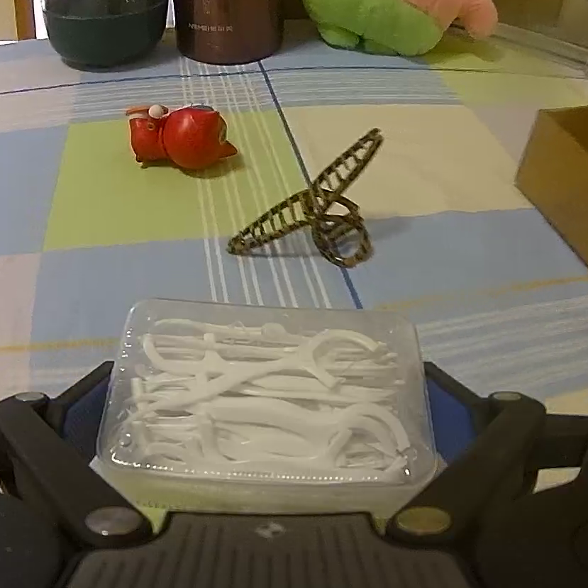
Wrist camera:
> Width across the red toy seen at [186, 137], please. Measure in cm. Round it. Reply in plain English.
The physical width of the red toy seen at [186, 137] comes out to 4 cm.
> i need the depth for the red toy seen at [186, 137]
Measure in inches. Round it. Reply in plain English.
Relative to the camera, the red toy seen at [186, 137] sits at a depth of 13 in.
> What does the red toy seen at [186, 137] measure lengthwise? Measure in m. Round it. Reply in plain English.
The span of the red toy seen at [186, 137] along its longest direction is 0.07 m.
